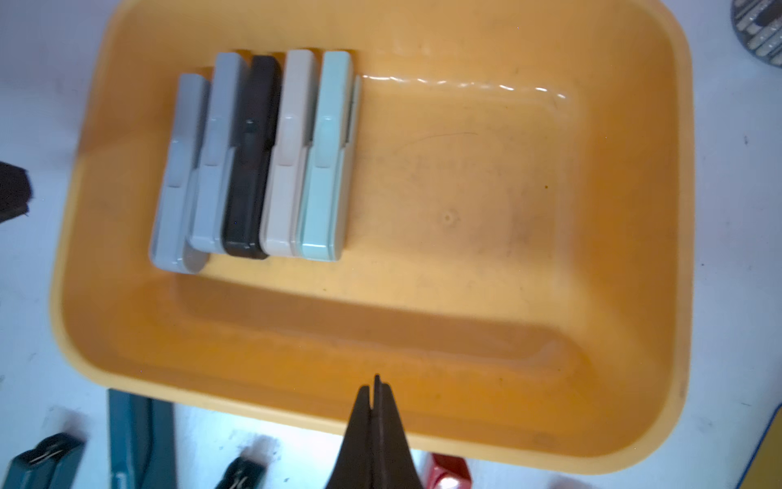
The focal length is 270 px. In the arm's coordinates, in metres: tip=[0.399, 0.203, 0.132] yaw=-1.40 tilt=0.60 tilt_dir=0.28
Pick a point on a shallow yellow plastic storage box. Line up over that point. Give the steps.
Shallow yellow plastic storage box: pixel (506, 291)
Going straight down, the gripper lands at: (393, 337)
Gap right in the picture ≈ 0.085 m
Gap up in the picture ≈ 0.034 m
Picture right, in the arm's axes = (cos(yaw), sin(yaw)) = (cos(-1.40), sin(-1.40)) = (0.170, -0.985)
Picture up, in the arm's axes = (-sin(yaw), cos(yaw)) = (0.985, 0.170)
Move = gap right * picture right + gap up * picture up = 0.085 * (0.170, -0.985) + 0.034 * (0.985, 0.170) = (0.048, -0.078) m
Target = tip + move = (0.399, 0.203) + (0.048, -0.078) = (0.447, 0.125) m
Length of the move = sqrt(0.048^2 + (-0.078)^2) = 0.092 m
Lined up already (within 0.02 m)? 0.092 >= 0.02, so no
